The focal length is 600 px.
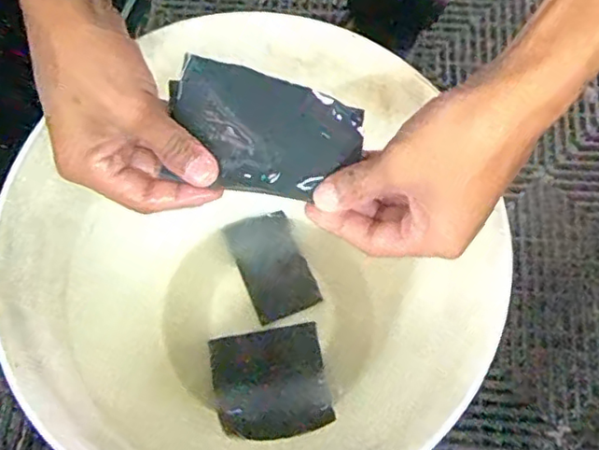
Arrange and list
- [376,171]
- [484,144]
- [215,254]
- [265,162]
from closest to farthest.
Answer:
[484,144] < [376,171] < [265,162] < [215,254]

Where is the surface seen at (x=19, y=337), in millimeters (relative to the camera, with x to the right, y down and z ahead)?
(-167, 67, 360)

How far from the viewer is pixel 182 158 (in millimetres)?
345

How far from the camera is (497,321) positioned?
0.346 metres

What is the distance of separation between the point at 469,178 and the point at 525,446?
40.6 centimetres

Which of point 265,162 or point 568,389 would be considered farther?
point 568,389

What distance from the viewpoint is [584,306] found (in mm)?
639

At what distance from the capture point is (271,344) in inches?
23.64

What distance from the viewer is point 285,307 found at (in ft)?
2.020

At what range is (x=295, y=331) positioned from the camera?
60.5 cm

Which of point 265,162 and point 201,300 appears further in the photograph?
point 201,300

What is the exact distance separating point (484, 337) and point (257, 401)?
29.0cm

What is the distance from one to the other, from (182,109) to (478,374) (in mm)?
225

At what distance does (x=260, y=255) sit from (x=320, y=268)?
64mm

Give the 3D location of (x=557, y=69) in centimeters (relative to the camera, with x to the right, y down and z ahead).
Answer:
(11.5, -6.9, 27.0)

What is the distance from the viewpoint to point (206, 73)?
13.83 inches

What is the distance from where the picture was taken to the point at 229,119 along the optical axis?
35.8 centimetres

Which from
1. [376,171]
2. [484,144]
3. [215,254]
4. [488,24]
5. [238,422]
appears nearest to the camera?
[484,144]

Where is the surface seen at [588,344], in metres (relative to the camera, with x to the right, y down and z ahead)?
(0.300, 0.123, 0.626)

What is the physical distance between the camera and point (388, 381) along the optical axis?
48.7cm

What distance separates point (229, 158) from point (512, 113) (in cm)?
16.3

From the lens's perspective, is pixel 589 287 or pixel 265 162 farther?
pixel 589 287

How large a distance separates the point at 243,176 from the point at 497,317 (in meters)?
0.170
